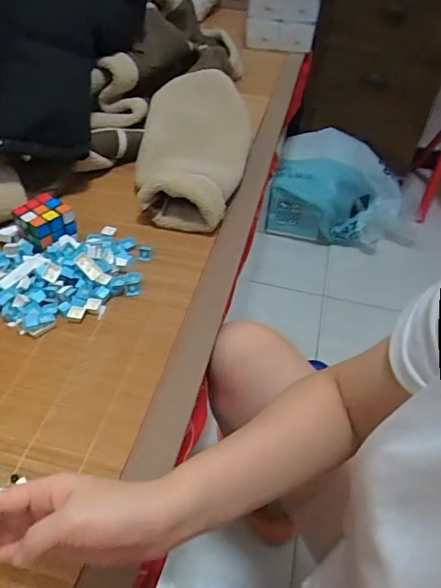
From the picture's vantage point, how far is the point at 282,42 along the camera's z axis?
130.0cm

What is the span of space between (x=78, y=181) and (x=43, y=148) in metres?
0.103

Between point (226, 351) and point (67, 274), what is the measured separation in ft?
0.766

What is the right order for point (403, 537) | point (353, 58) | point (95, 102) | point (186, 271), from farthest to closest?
point (353, 58)
point (95, 102)
point (186, 271)
point (403, 537)

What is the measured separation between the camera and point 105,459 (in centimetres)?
46.8

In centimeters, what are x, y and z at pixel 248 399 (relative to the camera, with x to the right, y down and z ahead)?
(3.4, 12.8, 57.0)

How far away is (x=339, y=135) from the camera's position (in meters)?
1.544

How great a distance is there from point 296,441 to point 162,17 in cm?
99.3

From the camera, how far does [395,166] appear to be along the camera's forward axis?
163.5 centimetres

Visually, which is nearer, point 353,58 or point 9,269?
point 9,269

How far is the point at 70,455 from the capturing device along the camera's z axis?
465 millimetres

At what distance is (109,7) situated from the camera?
889 millimetres

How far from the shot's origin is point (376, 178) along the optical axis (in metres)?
1.544

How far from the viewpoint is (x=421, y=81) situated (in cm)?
149.1

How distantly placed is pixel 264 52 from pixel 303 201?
1.387ft

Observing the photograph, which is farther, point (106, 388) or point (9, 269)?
point (9, 269)

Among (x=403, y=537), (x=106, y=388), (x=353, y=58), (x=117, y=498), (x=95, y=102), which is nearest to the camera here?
(x=403, y=537)

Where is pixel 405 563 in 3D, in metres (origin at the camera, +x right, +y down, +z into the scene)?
(0.110, 0.161, 0.279)

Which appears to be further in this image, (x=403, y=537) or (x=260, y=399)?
(x=260, y=399)

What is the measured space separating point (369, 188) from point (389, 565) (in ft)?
4.618

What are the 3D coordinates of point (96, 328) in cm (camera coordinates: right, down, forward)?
(-15.3, 4.3, 57.9)

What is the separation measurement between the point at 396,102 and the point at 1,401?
58.53 inches

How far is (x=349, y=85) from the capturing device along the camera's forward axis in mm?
1437
